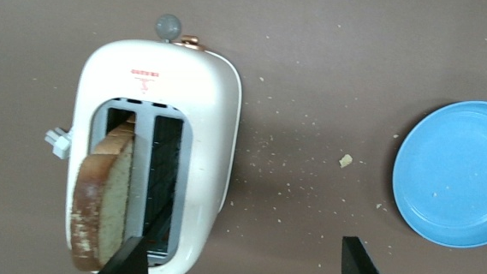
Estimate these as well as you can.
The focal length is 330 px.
<question>Hand placement for shoving the toaster toward the gripper: right or left side of it, from the camera's view?</question>
<answer>left</answer>
<question>Assuming grippers parked at each side edge of the image and the closer one picks things up, will the right gripper pick up the blue plate @ (466, 169)?</question>
<answer>yes</answer>
<question>Splitting the photo down the middle, which half would be wrong to throw away if the blue plate @ (466, 169) is needed, left or right?</question>
<answer>right</answer>
<question>If the toaster is the target, is a leftward correction in the camera view the wrong move?</question>
<answer>no</answer>
